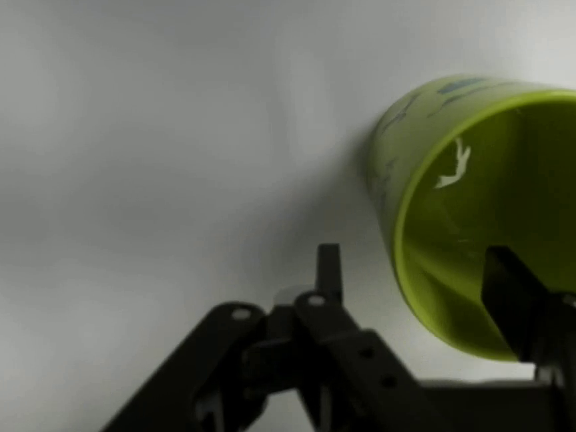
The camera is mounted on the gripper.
<question>What's farther from the viewpoint: the mug wall near column 408, row 141 or pixel column 169, row 271?</question>
<answer>Pixel column 169, row 271, I'd say.</answer>
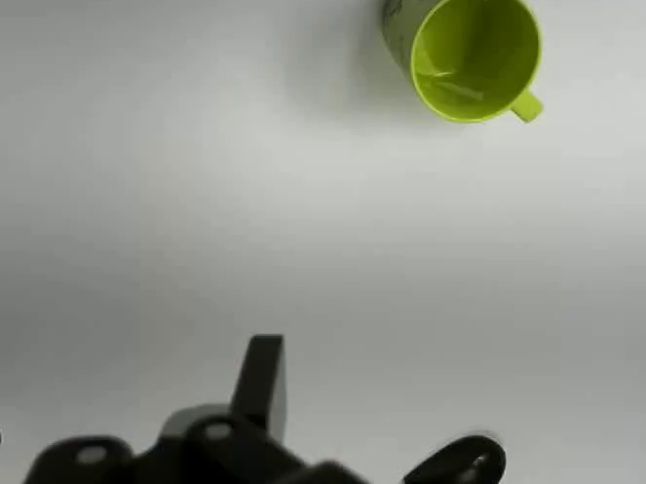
<question>What's farther from the viewpoint: pixel column 403, row 245 or the mug near column 477, row 55?</question>
<answer>Pixel column 403, row 245, I'd say.</answer>
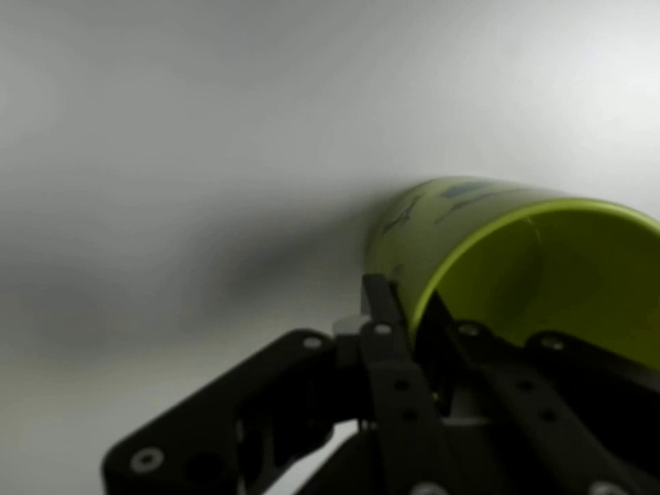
<question>What's farther from the viewpoint: pixel column 2, row 177 or pixel column 450, row 219?</question>
<answer>Pixel column 2, row 177, I'd say.</answer>
